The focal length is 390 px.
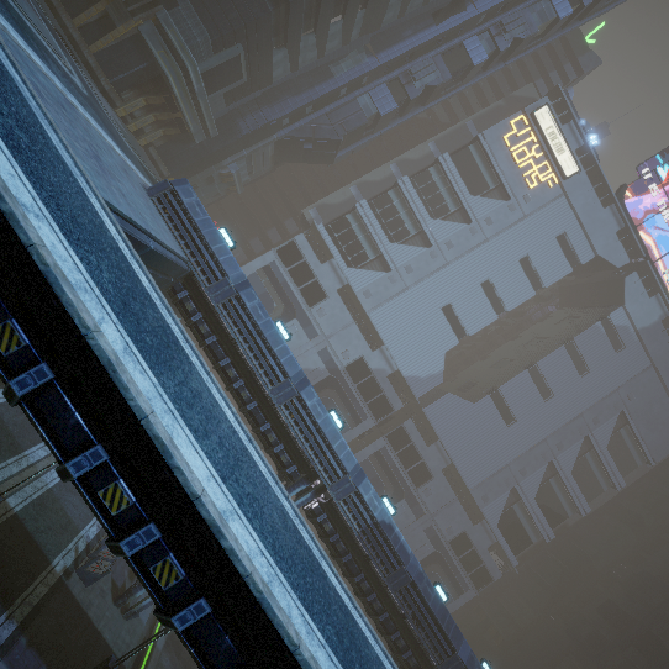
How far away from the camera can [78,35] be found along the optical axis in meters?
26.1

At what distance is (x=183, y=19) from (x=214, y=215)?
106 ft

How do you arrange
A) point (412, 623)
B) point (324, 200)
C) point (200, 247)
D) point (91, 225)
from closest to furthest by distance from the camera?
point (91, 225) → point (200, 247) → point (412, 623) → point (324, 200)

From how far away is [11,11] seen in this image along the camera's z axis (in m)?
12.4

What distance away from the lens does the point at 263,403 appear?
2054cm

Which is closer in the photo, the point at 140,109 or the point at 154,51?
the point at 154,51

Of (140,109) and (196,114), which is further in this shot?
(196,114)

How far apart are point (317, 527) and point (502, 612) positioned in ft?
163

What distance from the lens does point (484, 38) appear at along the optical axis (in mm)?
43577

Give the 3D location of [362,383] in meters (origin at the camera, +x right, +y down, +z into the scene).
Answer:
(3.30, 5.85, 47.49)

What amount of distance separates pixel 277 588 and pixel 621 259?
61780 millimetres

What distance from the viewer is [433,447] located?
4889 centimetres

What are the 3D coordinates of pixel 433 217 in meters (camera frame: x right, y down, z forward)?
(12.25, -14.43, 48.80)

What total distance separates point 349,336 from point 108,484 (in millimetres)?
41615

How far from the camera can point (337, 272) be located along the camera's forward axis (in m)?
46.5

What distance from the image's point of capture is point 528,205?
5002 cm

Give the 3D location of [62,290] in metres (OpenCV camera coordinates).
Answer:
(-3.35, -0.54, 4.84)

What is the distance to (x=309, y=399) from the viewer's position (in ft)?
68.2

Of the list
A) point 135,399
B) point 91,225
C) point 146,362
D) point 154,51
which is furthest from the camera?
point 154,51

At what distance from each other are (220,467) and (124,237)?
612 centimetres

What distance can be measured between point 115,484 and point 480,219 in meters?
51.1

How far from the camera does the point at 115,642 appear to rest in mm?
18677

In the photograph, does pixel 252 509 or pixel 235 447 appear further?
pixel 235 447
